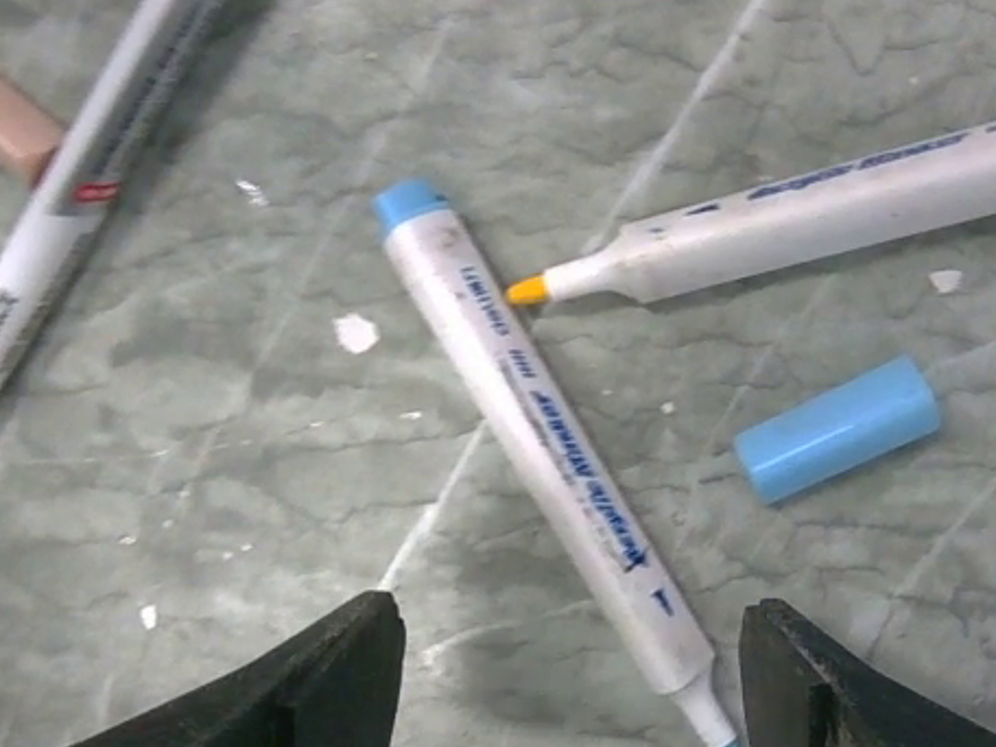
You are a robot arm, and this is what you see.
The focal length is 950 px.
If the image were flipped left-to-right, on which side of the blue cap near column 874, row 416 would the white pen near column 429, row 247 be, right or left?
Right

Rotate the picture 270 degrees clockwise. Does the white pen near column 429, row 247 end up below or above the blue cap near column 874, row 416?
Below

If the photo is cropped starting at the lower edge, would the white pen near column 429, row 247 be removed before the blue cap near column 874, row 416?
No

Using the usual image convention with the origin at the top-left corner, which has a smaller row index: the white pen near column 429, row 247 or the blue cap near column 874, row 416?
The white pen

